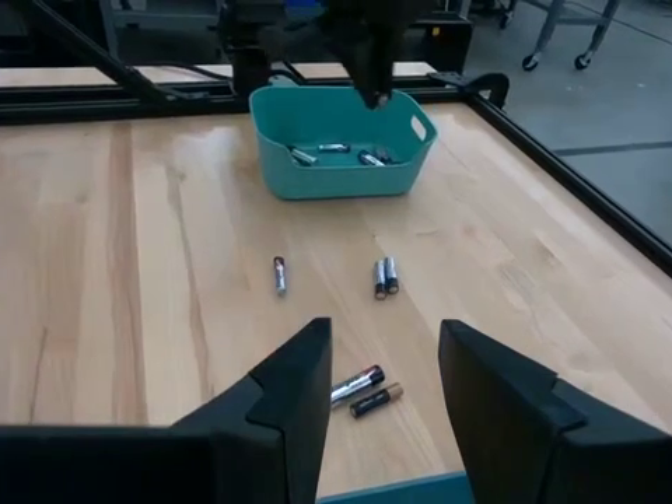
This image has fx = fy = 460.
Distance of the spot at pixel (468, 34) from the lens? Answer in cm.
It's 241.3 centimetres away.

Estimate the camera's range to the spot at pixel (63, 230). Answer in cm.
44.4 centimetres.

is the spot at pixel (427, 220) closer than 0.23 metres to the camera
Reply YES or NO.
NO

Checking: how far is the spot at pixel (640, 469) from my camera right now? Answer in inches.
Looks like 1.7 inches.

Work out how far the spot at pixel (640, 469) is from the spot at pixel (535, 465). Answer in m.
Roughly 0.021 metres.

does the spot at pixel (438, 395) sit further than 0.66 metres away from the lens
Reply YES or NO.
NO

